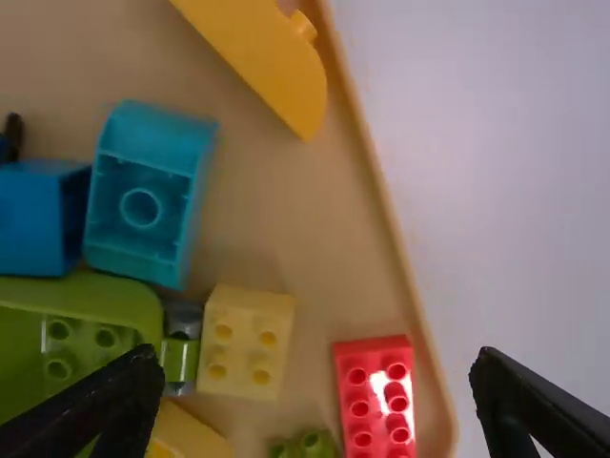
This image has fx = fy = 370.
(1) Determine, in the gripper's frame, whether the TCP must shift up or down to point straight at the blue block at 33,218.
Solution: Up
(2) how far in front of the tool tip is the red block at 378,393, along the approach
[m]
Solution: Roughly 0.042 meters
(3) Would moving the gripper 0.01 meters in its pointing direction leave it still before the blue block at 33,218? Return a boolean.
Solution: True
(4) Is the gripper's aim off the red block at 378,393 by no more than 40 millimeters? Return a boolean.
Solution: False
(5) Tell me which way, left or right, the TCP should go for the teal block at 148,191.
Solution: Left
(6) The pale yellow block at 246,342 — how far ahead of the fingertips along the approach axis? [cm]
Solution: Roughly 3.6 centimeters
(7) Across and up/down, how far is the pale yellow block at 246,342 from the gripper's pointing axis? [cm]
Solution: Left 2.5 centimeters; down 2.4 centimeters
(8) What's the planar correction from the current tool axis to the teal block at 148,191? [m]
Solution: Left 0.054 meters; up 0.032 meters
